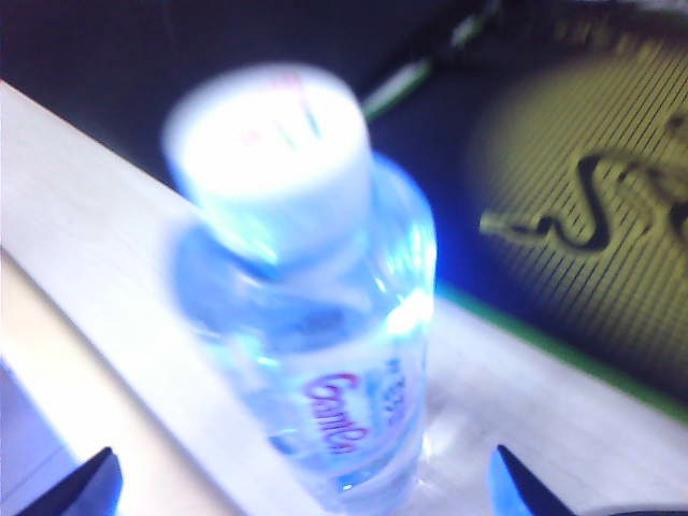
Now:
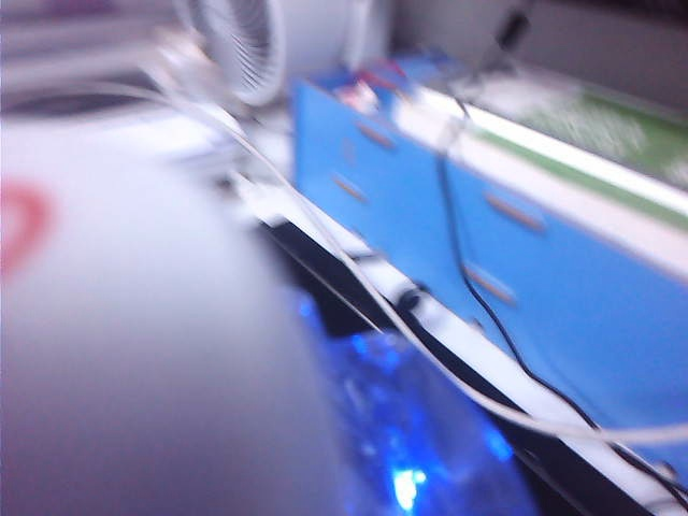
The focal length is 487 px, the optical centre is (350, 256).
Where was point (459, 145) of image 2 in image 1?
out of view
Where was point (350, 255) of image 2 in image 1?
out of view
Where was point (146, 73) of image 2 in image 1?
out of view
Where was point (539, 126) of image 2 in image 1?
out of view
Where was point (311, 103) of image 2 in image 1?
out of view
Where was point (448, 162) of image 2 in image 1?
out of view
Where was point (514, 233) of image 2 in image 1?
out of view
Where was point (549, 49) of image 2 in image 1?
out of view
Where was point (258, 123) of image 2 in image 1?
out of view
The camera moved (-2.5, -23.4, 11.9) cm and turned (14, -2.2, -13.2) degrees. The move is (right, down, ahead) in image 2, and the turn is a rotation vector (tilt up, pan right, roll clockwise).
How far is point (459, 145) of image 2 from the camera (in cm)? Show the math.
Same point in image 1: out of view, so can't triangulate
Estimated depth ≈ 33.9 cm
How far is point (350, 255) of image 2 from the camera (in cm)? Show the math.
Same point in image 1: out of view, so can't triangulate
Estimated depth ≈ 41.9 cm
